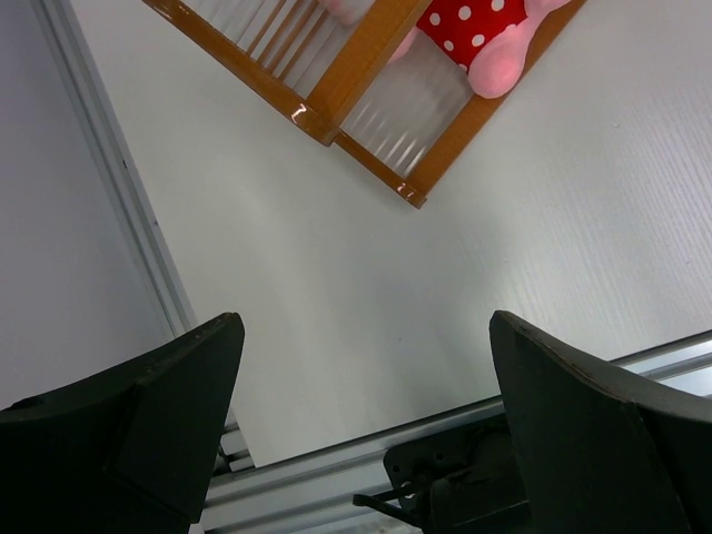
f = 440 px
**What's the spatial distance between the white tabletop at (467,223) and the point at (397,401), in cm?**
16.5

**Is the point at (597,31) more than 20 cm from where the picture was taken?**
Yes.

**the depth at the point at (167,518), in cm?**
9.5

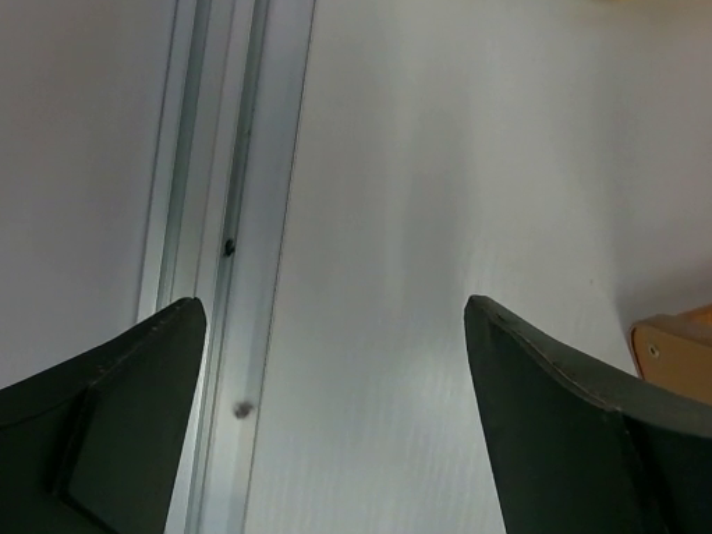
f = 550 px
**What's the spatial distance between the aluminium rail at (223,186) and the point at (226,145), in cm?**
1.9

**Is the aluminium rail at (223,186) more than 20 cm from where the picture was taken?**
Yes.

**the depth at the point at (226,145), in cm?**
25.2

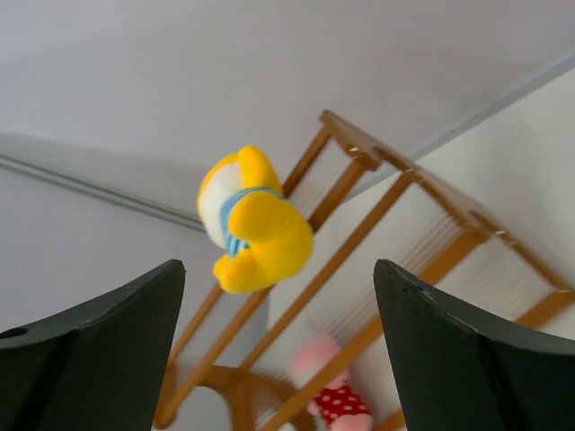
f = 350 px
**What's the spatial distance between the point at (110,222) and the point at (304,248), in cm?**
70.6

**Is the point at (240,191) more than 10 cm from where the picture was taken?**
Yes.

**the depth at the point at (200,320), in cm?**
51.6

